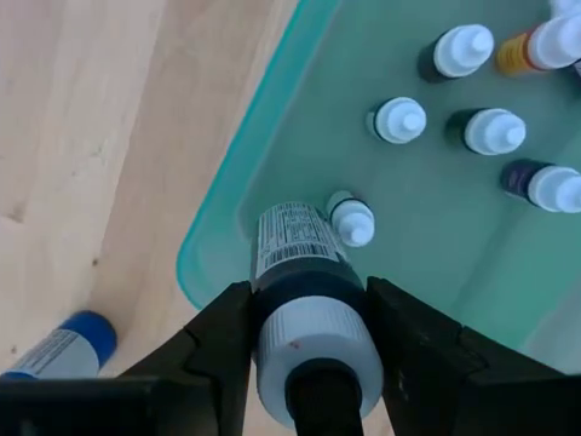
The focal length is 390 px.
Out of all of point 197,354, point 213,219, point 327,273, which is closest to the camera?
point 197,354

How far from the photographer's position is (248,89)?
194mm

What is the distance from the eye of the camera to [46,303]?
229 millimetres

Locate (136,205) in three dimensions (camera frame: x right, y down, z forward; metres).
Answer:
(-0.085, -0.007, 0.211)

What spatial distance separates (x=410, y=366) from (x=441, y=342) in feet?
0.03

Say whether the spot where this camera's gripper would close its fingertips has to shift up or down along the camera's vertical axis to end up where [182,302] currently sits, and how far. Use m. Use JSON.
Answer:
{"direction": "down", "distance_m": 0.029}

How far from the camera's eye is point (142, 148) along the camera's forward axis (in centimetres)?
20.3

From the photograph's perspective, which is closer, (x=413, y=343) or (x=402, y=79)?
(x=413, y=343)

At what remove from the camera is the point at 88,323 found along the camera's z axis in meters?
0.22

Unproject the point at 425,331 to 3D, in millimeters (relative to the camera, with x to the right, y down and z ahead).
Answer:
(25, 21, 74)

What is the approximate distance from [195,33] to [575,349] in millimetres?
261

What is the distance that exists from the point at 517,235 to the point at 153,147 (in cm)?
19.5

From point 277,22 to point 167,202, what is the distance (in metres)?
0.11

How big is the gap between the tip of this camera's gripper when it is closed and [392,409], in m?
0.04

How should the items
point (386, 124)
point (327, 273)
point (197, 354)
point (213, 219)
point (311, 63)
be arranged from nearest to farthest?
point (197, 354), point (327, 273), point (386, 124), point (311, 63), point (213, 219)

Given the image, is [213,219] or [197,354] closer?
[197,354]

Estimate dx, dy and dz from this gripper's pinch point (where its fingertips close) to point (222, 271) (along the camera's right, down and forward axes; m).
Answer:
(-0.043, 0.010, 0.109)

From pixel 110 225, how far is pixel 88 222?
0.01 metres

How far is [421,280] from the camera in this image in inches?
8.52

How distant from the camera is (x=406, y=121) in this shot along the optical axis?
0.16m

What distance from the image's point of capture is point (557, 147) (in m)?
0.20

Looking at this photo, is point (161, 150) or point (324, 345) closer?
point (324, 345)

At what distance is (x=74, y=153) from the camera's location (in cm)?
20.5

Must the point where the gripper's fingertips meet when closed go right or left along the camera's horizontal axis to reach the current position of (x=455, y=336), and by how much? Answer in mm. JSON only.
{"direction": "right", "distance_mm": 26}

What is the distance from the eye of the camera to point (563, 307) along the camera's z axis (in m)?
0.21

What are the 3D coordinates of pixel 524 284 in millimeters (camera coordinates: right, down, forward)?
(124, 35, 214)

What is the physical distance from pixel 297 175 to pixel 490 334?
0.14 meters
